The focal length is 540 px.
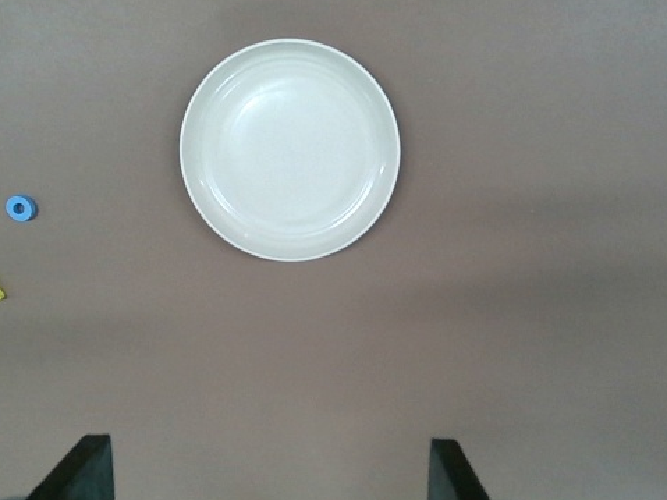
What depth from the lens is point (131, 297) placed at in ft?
1.781

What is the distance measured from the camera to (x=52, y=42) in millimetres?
475

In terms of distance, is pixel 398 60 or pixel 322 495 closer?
pixel 398 60

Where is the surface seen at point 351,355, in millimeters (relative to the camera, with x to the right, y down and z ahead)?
(18, 111, 565)

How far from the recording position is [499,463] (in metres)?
0.604

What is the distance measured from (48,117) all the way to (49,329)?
218 millimetres

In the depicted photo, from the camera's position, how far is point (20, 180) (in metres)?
0.508

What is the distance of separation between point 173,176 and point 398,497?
1.421 feet

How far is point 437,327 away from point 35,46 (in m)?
0.468

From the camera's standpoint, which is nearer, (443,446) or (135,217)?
(443,446)

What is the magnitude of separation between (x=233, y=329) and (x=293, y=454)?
6.41 inches

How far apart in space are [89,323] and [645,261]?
22.36 inches

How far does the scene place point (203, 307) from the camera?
547 millimetres

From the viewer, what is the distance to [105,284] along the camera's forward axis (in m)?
0.539

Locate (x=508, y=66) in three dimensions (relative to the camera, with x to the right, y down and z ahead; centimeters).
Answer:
(15.8, -16.6, 49.3)

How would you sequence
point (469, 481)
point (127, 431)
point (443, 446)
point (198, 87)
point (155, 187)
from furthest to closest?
point (127, 431)
point (155, 187)
point (198, 87)
point (443, 446)
point (469, 481)

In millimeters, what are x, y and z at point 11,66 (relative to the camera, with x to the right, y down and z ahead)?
(-295, -169, 479)

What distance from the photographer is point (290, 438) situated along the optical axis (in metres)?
0.590

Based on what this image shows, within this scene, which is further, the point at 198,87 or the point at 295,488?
the point at 295,488

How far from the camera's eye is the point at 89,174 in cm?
50.9

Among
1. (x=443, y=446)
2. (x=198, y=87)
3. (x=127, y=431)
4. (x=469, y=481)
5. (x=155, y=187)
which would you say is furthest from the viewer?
(x=127, y=431)

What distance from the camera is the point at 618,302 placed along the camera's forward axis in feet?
1.824

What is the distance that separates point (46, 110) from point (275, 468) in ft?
1.447
